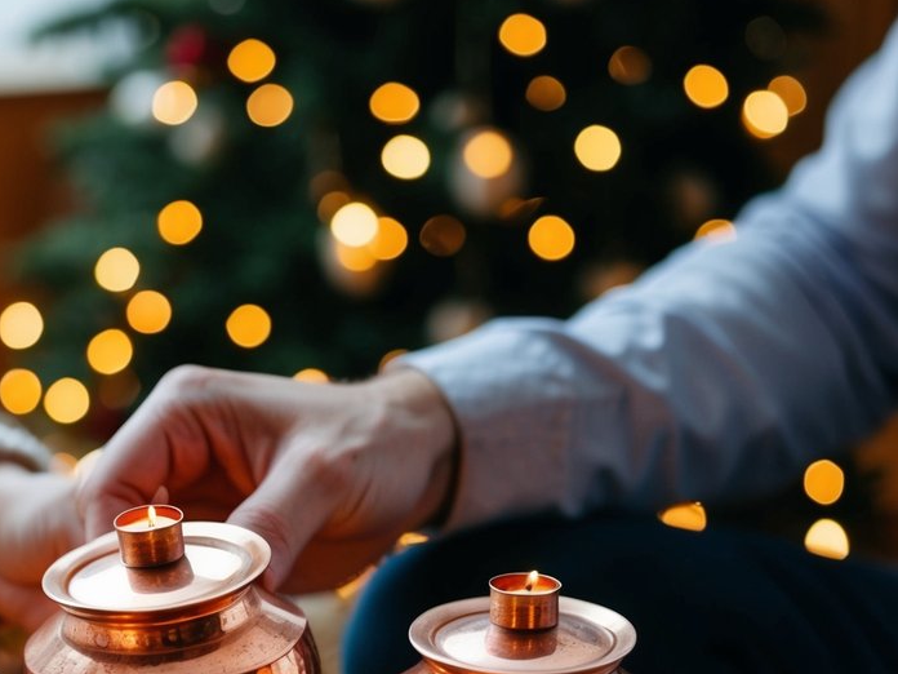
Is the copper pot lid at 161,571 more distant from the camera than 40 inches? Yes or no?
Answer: no
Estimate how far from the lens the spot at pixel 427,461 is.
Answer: about 40.2 inches
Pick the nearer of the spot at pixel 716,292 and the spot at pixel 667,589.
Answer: the spot at pixel 667,589
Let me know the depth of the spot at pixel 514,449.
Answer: about 41.1 inches
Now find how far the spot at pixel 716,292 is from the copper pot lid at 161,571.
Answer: about 18.1 inches
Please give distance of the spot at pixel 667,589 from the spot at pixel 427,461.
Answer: about 4.6 inches
